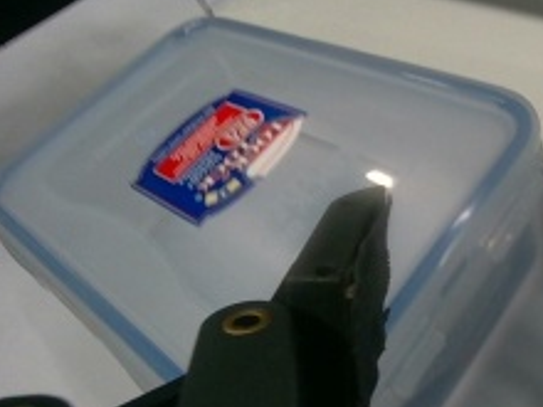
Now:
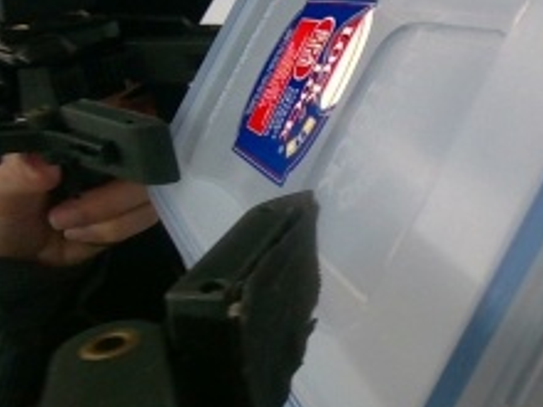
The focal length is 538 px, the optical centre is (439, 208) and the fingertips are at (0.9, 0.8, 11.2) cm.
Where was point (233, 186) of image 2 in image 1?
[132, 218]
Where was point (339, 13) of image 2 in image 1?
[267, 110]
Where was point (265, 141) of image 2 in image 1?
[178, 188]
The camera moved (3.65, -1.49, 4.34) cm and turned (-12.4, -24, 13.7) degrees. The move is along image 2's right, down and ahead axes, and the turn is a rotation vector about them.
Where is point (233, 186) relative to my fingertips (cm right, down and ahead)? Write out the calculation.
Same point in image 1: (132, 218)
Lens distortion: small
Without the rotation = (132, 218) rotated by (12.4, 24, -13.7) degrees = (379, 145)
Parallax in x = 379 - 233 = 146 px
Pixels from centre = 379 - 439 = -60 px
Depth = (focal length * move right - pixels from centre * move ahead) / parallax = (538 * 3.65 - (-60) * 4.34) / 146 = (1963.7 - (-260.4)) / 146 = 2224.1 / 146 = 15.2 cm
Right of the camera = (x - centre x) * depth / focal length = (233 - 439) * 15.2 / 538 = -5.8 cm
Down from the camera = (y - centre y) * depth / focal length = (186 - 208) * 15.2 / 538 = -0.6 cm
From the fingertips = (right, down, depth) - fingertips = (-5.8, -0.6, 15.2) - (0.9, 0.8, 11.2) = (-6.7, -1.4, 4.0) cm
Would the fingertips close on that exact spot? no
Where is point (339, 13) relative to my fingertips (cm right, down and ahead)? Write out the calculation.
Same point in image 1: (267, 110)
Lens distortion: small
Without the rotation = (267, 110) rotated by (12.4, 24, -13.7) degrees = (461, 9)
Parallax in x = 461 - 339 = 122 px
Pixels from centre = 461 - 439 = 22 px
Depth = (focal length * move right - pixels from centre * move ahead) / parallax = (538 * 3.65 - 22 * 4.34) / 122 = (1963.7 - 95.48) / 122 = 1868.22 / 122 = 15.3 cm
Right of the camera = (x - centre x) * depth / focal length = (339 - 439) * 15.3 / 538 = -2.8 cm
Down from the camera = (y - centre y) * depth / focal length = (13 - 208) * 15.3 / 538 = -5.5 cm
From the fingertips = (right, down, depth) - fingertips = (-2.8, -5.5, 15.3) - (0.9, 0.8, 11.2) = (-3.7, -6.3, 4.1) cm
Would the fingertips close on that exact spot? no
